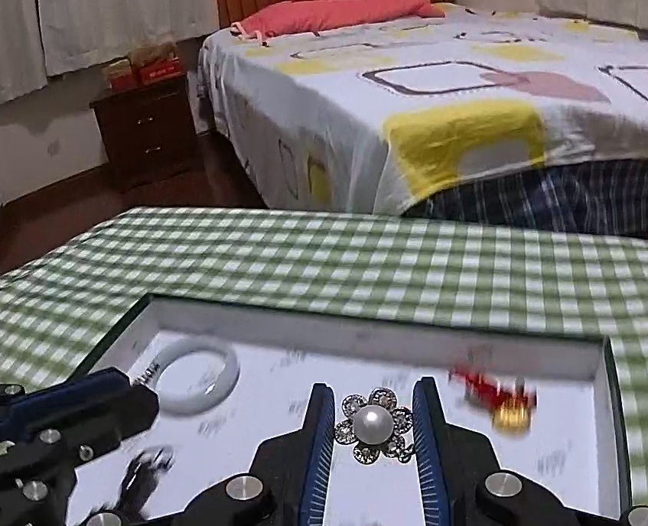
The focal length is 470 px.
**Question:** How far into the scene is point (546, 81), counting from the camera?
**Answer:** ~65 centimeters.

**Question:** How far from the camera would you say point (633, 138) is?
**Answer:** ~59 centimeters.

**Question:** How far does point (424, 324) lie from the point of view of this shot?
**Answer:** ~28 centimeters.

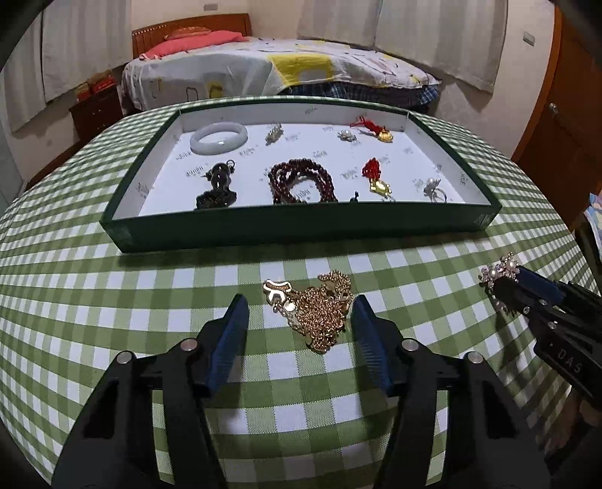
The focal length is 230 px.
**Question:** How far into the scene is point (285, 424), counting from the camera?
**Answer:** ~9 centimeters.

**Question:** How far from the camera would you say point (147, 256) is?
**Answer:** ~14 centimeters.

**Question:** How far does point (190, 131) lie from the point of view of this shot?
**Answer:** ~26 centimeters.

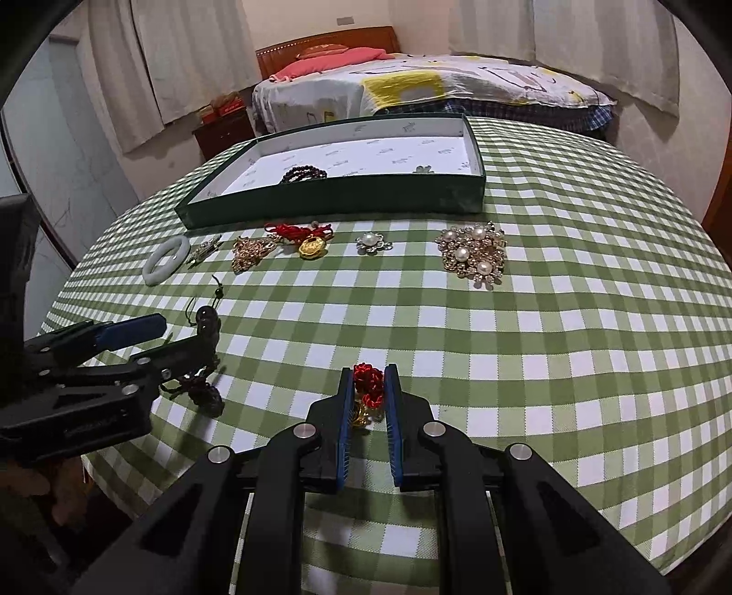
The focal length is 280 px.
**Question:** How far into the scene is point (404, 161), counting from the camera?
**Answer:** ~28 centimeters.

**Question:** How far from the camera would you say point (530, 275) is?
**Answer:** ~16 centimeters.

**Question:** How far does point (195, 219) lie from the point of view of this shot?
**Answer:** ~27 centimeters.

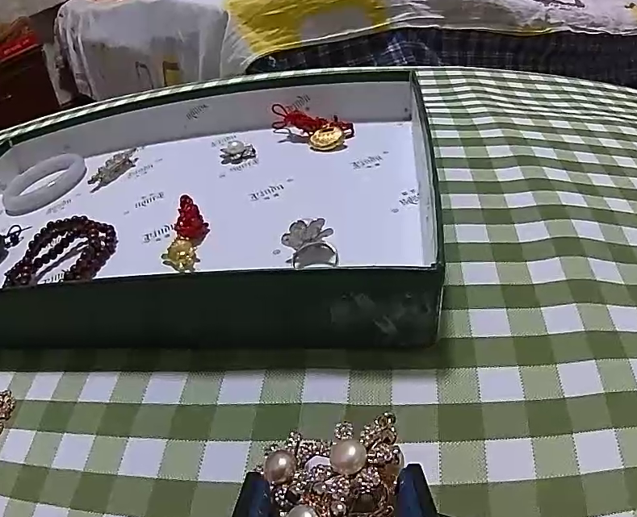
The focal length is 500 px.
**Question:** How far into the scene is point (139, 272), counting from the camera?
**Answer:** ~22 centimeters.

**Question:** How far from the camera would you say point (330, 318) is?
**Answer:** ~16 centimeters.

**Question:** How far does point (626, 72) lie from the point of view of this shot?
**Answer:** ~98 centimeters.

